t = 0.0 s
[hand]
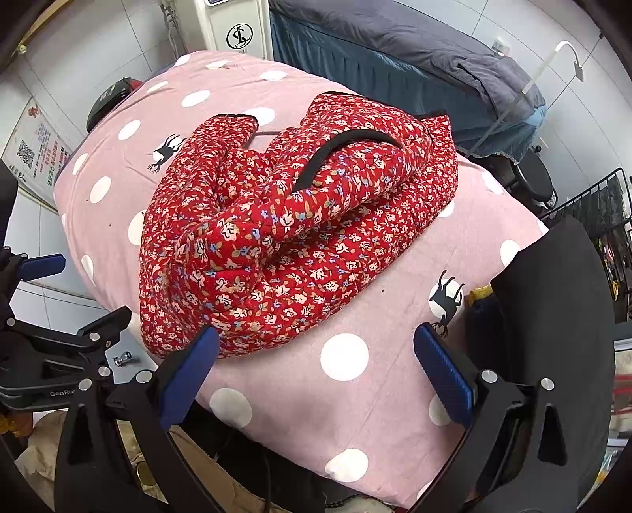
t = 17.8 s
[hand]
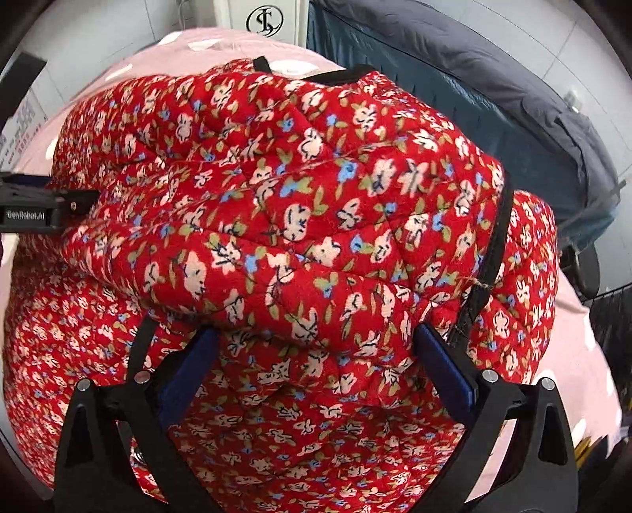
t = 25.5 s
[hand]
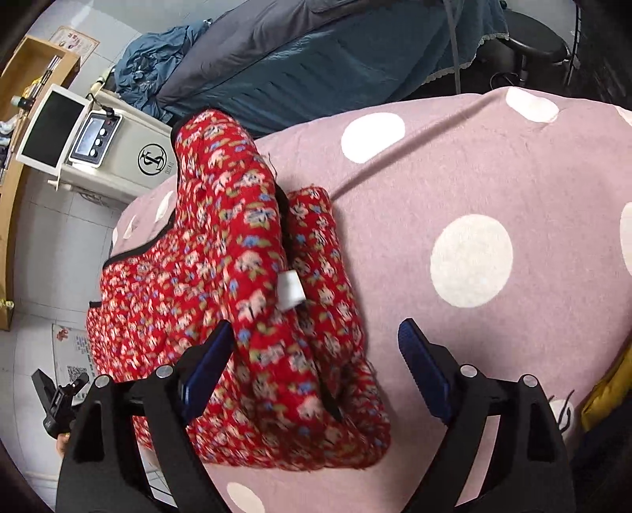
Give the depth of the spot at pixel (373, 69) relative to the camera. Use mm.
576 millimetres, roughly.
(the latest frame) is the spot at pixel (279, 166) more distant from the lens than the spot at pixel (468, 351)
Yep.
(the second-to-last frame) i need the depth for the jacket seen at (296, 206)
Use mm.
It's about 85 millimetres away.
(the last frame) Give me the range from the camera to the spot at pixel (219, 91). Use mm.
Close to 842 millimetres.
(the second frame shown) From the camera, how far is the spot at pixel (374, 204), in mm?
Approximately 90 millimetres.
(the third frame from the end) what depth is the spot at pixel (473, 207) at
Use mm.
350 millimetres.
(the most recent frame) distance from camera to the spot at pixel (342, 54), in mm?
Its depth is about 540 millimetres.
